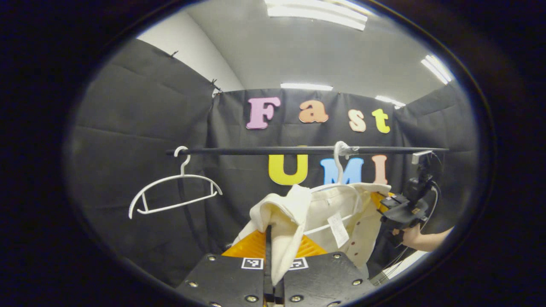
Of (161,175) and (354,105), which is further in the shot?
(354,105)

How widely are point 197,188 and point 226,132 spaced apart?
595 millimetres

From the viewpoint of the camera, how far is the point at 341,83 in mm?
2121

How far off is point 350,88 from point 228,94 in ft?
8.057

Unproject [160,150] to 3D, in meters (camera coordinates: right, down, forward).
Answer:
(-0.689, -0.035, 0.634)

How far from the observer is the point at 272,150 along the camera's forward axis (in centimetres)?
30.8

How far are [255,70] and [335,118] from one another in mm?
2086

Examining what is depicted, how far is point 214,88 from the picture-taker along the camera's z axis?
1330mm

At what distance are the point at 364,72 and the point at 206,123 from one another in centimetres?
263.9

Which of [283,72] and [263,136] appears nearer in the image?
[263,136]

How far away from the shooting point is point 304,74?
6.979 ft

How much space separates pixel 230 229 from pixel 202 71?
1.762 metres

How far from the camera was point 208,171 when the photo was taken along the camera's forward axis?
1.017 m

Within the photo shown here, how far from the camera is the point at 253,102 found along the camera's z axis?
1173mm

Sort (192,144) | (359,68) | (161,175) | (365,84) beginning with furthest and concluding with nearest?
(365,84) → (359,68) → (192,144) → (161,175)

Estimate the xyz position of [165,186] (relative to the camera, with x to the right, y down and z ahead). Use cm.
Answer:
(-68.1, 22.5, 65.1)

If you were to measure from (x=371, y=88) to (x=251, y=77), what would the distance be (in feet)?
8.329

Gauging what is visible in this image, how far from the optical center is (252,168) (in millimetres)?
1017

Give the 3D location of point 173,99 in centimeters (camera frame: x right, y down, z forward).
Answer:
(-70.4, -45.7, 70.7)

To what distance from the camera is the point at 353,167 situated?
976 millimetres

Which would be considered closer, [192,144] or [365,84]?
[192,144]

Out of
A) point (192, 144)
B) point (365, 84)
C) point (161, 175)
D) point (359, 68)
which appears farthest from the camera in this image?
point (365, 84)

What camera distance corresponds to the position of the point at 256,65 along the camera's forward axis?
6.489 feet
